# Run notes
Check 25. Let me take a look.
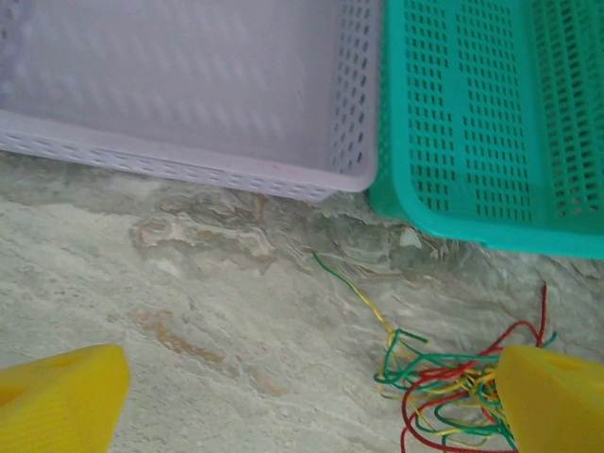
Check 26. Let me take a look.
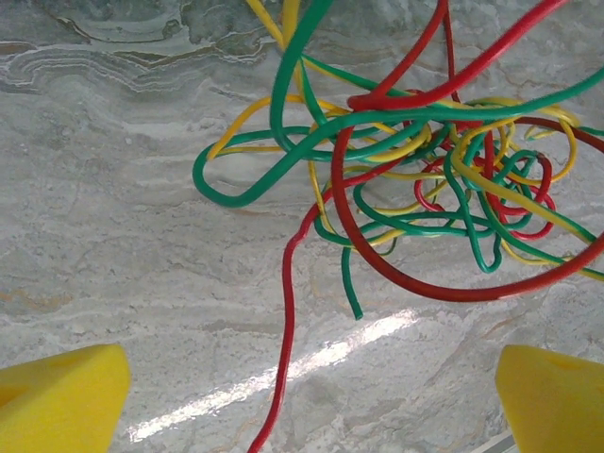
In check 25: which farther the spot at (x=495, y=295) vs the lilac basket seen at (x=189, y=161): the spot at (x=495, y=295)
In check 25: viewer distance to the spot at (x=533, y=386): 3 in
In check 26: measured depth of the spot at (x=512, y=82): 9 in
